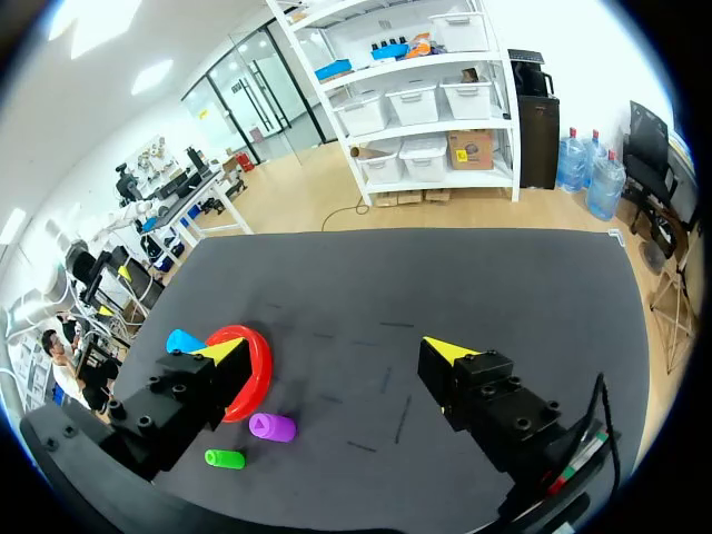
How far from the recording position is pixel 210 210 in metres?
3.39

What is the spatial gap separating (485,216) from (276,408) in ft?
4.78

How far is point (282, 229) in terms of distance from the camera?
2.00 metres

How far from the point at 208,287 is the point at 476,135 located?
5.030ft

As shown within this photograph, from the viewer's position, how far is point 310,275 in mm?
416

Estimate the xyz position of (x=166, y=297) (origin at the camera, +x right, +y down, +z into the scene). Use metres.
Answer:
(-0.592, 0.126, 0.621)

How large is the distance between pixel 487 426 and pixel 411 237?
35.8cm

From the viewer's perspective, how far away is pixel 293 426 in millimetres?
234

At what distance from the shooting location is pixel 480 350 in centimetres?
22.4

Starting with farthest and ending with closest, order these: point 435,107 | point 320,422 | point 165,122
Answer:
1. point 165,122
2. point 435,107
3. point 320,422

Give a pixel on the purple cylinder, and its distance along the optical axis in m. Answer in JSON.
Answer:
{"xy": [273, 427], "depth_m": 0.204}

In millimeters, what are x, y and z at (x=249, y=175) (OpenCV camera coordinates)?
(-1676, -1532, 3819)

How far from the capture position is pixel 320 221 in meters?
1.84

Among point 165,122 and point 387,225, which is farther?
point 165,122

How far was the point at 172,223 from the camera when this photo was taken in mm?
1289

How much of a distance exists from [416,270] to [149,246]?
12.150 ft

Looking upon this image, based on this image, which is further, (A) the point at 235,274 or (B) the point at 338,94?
(B) the point at 338,94

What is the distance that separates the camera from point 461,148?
1226 millimetres
